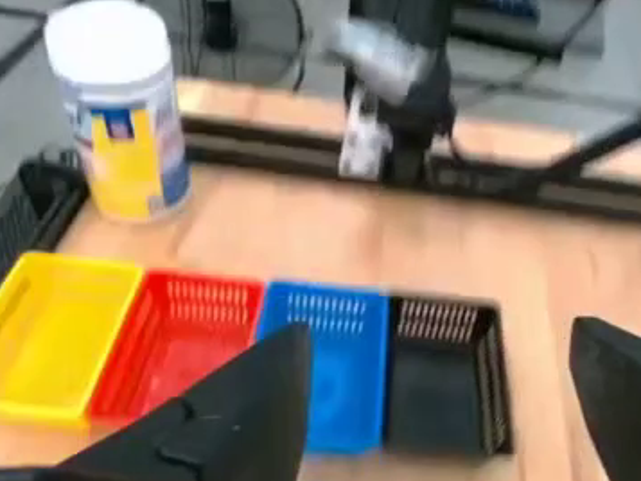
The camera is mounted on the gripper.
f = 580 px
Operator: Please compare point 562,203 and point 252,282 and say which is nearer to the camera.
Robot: point 252,282
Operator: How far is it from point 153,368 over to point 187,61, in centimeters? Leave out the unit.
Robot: 170.4
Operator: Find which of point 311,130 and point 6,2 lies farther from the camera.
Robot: point 6,2
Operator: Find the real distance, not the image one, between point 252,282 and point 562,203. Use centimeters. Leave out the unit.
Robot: 41.2
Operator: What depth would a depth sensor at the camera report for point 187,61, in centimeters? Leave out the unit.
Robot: 206.2
